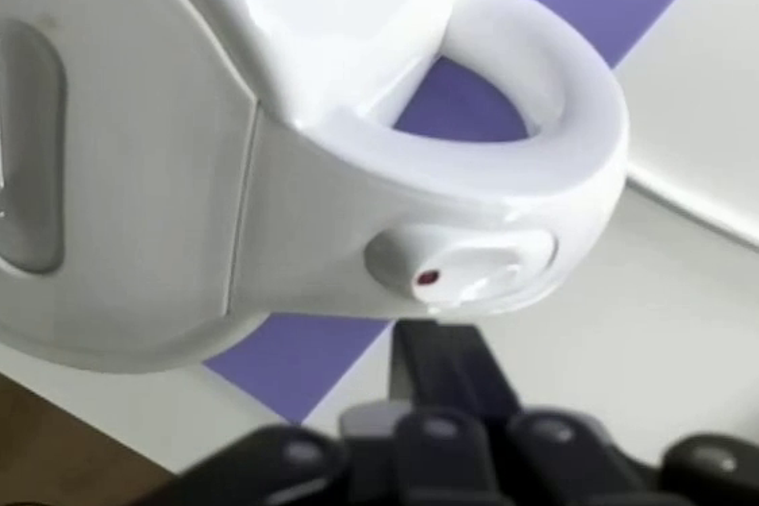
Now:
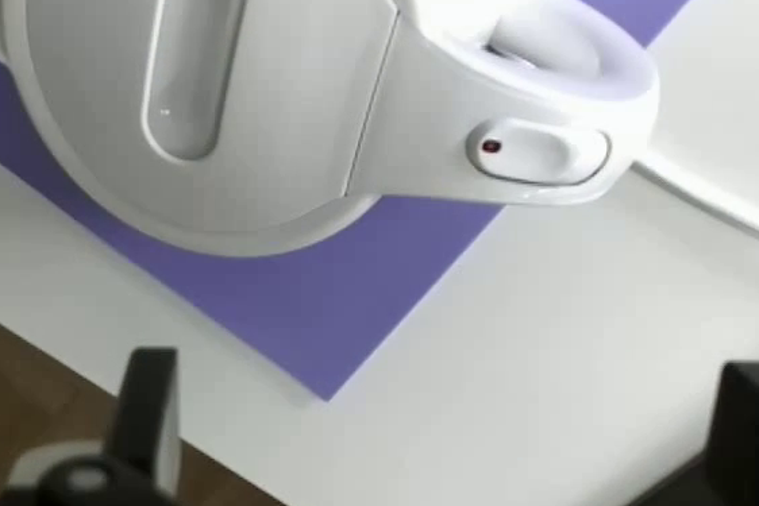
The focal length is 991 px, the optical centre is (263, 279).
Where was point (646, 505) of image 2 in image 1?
out of view
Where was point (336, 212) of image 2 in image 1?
[221, 330]
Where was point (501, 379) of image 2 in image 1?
hidden
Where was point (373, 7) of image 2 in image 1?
[227, 100]
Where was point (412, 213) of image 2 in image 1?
hidden
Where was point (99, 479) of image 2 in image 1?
on the gripper
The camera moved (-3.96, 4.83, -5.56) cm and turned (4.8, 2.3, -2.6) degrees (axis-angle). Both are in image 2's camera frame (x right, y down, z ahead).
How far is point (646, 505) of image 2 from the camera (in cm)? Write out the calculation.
Same point in image 1: out of view, so can't triangulate
Estimated depth ≈ 49.2 cm
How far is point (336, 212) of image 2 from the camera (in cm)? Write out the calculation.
Same point in image 1: (221, 330)
Lens distortion: small
With the camera's turn undone = (221, 330) rotated by (-4.8, -2.3, 2.6) degrees = (176, 411)
Shift in y = 411 - 212 = 199 px
Pixels from centre = 411 - 279 = 132 px
Depth = (focal length · move down - pixels from centre · move ahead) / shift = (991 · 4.83 - 132 · (-5.56)) / 199 = (4786.53 - (-733.92)) / 199 = 5520.45 / 199 = 27.7 cm
